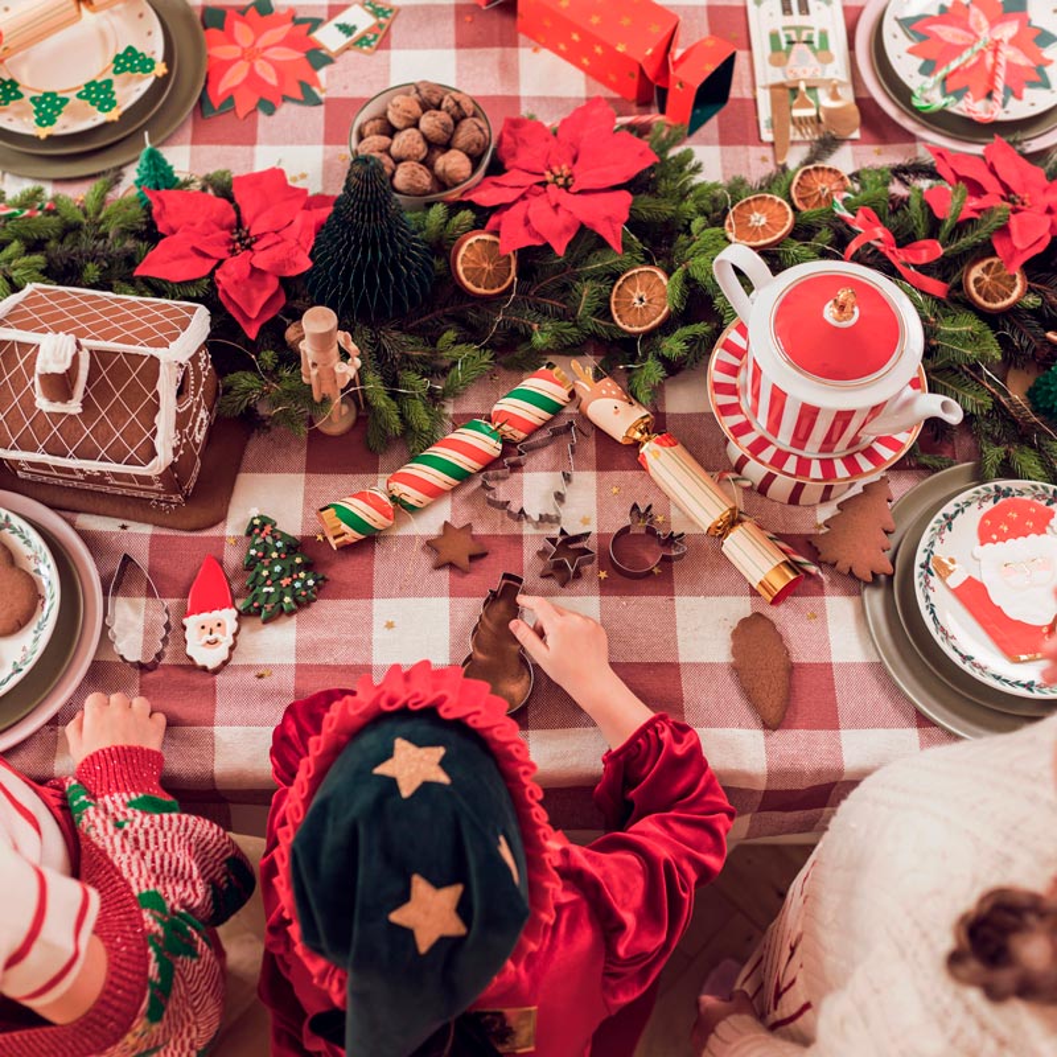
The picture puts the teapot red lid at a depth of 1.20m.
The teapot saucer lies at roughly 1.30m from the camera.
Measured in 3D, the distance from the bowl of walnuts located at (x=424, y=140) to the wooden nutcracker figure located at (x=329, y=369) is 0.27m.
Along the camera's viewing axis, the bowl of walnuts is 1.40m out.
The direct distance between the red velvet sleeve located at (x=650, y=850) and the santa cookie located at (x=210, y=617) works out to 0.45m.
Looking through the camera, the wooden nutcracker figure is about 1.30m away.
